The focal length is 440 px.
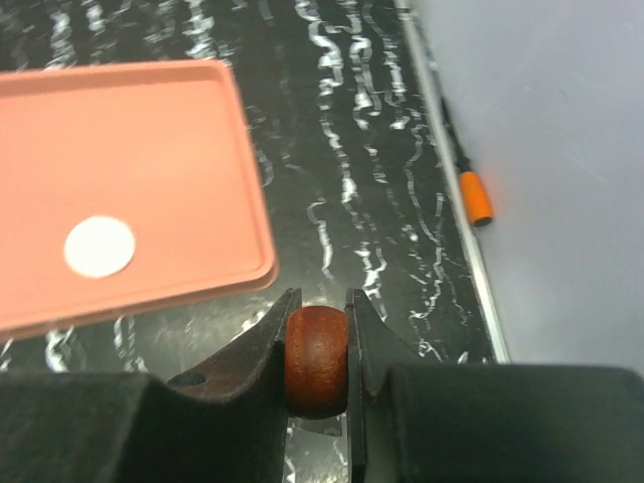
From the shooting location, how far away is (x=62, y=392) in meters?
0.033

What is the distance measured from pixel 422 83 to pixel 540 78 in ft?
0.527

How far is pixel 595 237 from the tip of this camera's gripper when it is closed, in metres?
0.288

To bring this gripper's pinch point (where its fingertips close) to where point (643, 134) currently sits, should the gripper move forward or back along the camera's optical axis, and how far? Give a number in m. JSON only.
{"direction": "forward", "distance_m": 0.134}

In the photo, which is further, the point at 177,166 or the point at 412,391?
the point at 177,166

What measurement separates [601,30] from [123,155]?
0.413 metres

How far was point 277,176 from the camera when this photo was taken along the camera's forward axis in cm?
45.2

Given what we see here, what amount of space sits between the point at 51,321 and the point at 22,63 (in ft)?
0.889

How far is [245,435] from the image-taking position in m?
0.053

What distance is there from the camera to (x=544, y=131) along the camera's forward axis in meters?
0.374

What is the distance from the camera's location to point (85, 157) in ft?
1.364

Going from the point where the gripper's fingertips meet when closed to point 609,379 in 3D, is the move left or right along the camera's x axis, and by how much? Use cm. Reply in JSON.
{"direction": "right", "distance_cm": 2.1}

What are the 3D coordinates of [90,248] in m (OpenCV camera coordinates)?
(-0.201, 0.006, 0.390)

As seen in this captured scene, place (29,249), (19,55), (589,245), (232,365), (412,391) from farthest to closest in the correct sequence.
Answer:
(19,55) → (29,249) → (589,245) → (232,365) → (412,391)

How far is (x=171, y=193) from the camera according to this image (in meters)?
0.416

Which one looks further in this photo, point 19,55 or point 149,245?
point 19,55

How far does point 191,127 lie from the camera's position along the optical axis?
43.7 centimetres

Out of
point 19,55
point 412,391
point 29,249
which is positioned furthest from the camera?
point 19,55

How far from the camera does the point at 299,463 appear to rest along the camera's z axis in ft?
1.249

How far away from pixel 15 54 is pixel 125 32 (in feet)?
0.349

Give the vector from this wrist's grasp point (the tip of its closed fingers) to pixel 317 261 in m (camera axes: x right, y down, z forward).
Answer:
(-0.005, 0.000, 0.284)

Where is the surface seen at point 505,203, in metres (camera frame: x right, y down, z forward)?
(0.192, -0.039, 0.445)

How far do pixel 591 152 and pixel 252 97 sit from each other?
331 millimetres

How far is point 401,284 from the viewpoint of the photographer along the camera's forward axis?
1.434ft

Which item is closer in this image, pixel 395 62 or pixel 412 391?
pixel 412 391

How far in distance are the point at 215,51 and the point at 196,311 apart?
0.924 ft

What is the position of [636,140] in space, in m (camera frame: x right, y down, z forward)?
(0.219, -0.070, 0.289)
